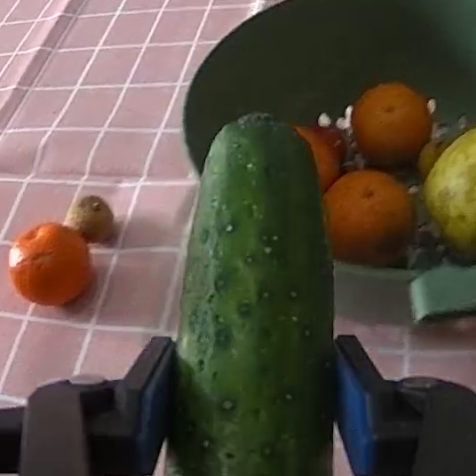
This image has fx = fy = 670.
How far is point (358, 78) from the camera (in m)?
0.377
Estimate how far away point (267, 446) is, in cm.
10.4
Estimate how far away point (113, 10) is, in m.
0.526
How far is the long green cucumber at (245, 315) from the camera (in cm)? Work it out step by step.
Physical span ≈ 3.1 cm
Endpoints: (180, 313), (334, 318)
Apparent span = √((334 - 180)² + (318 - 313)²) = 154 px
Distance = focal length × physical span / apparent span = 670 × 3.1 / 154 = 13.5 cm
